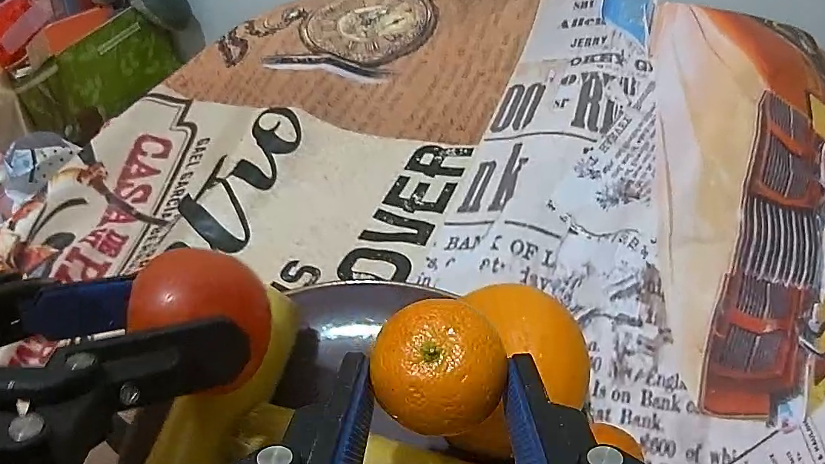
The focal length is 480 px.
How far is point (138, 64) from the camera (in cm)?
121.0
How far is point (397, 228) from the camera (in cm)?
27.4
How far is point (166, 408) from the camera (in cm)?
17.9
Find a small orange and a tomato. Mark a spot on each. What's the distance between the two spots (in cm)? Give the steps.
Small orange: at (437, 356), depth ≈ 10.3 cm
Tomato: at (184, 283), depth ≈ 12.2 cm
Difference across the image ≈ 7.3 cm
Depth difference = 12.2 - 10.3 = 1.9 cm
Straight-line distance = √(difference across the image² + depth difference²) = √(7.3² + 1.9²) = 7.5 cm
